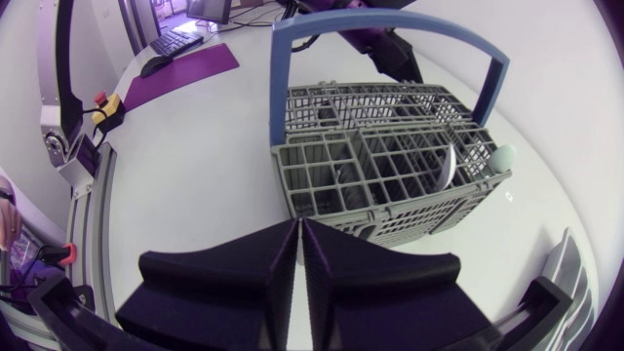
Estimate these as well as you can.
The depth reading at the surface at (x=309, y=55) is 54.7 cm.
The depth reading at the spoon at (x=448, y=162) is 15.4 cm.
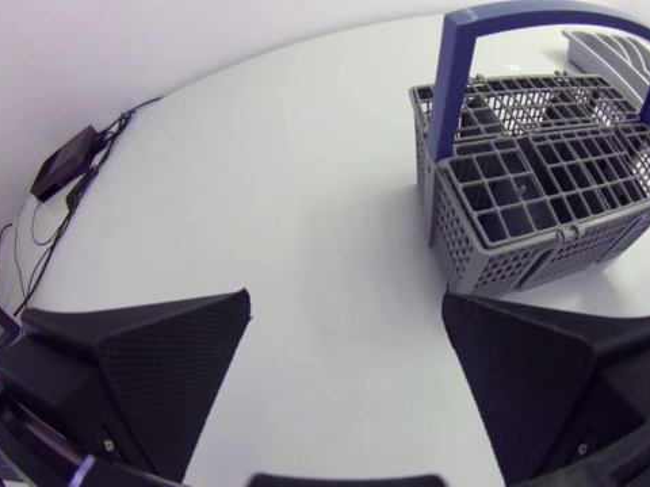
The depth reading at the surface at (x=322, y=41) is 52.0 cm.
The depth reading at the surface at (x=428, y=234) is 25.8 cm.
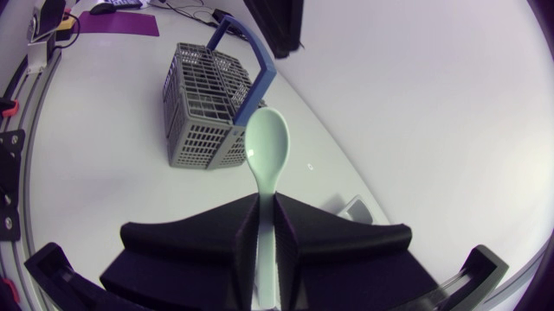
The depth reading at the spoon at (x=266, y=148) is 11.1 cm.
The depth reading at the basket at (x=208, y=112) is 24.8 cm.
